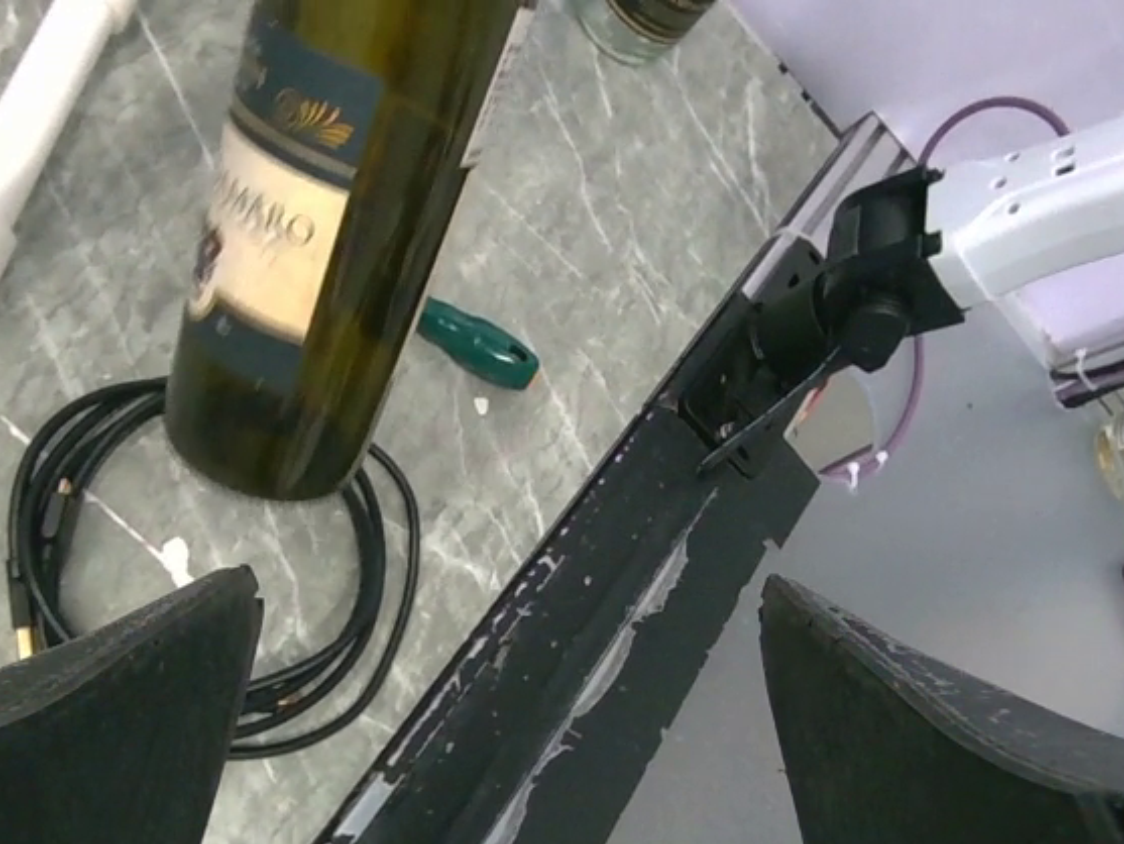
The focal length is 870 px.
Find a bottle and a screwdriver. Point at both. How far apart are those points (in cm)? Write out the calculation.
Bottle: pixel (370, 75), depth ≈ 22.7 cm
Screwdriver: pixel (465, 334), depth ≈ 45.7 cm
Offset across the image ≈ 2.7 cm
Depth offset = 45.7 - 22.7 = 23.0 cm
Total distance = sqrt(offset across the image^2 + depth offset^2) = sqrt(2.7^2 + 23.0^2) = 23.2 cm
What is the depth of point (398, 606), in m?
0.42
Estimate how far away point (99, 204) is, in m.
0.40
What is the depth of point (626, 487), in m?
0.51
